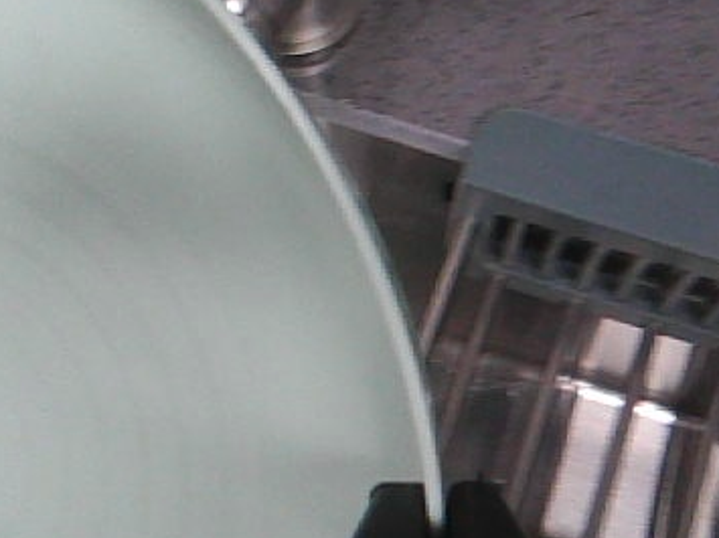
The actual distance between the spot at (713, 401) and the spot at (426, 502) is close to 33.5 centimeters.
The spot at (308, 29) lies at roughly 37.5 centimeters from the camera.
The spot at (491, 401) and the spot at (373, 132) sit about 12.3 centimeters from each other.
